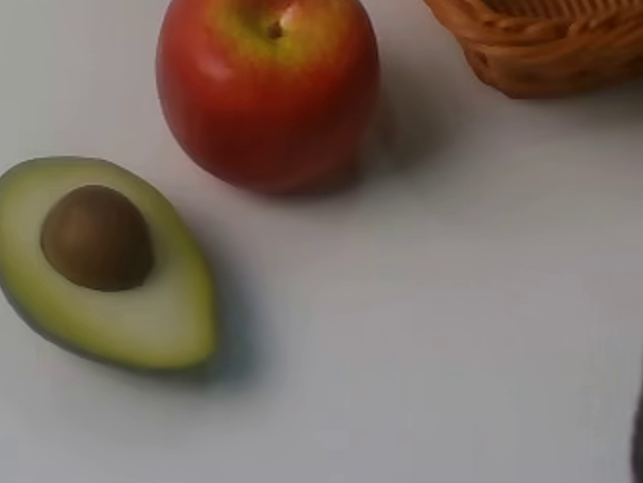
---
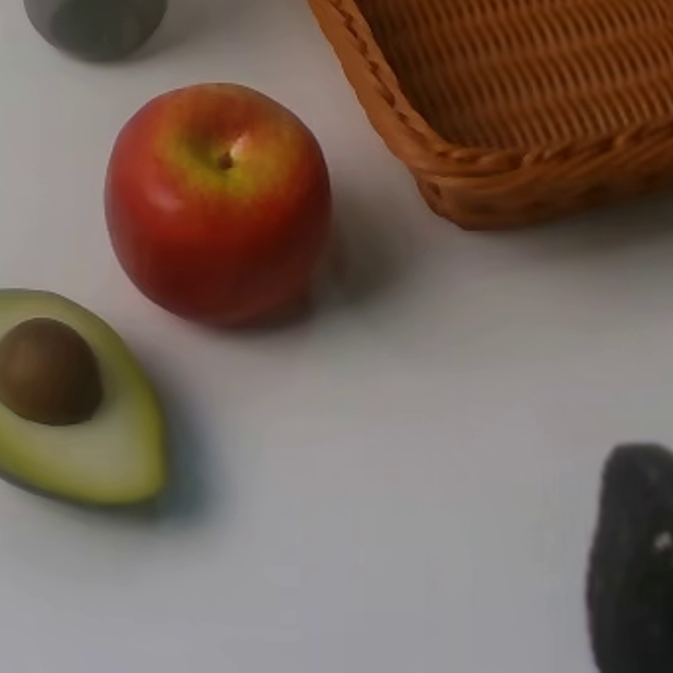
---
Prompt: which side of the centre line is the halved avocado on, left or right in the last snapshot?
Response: left

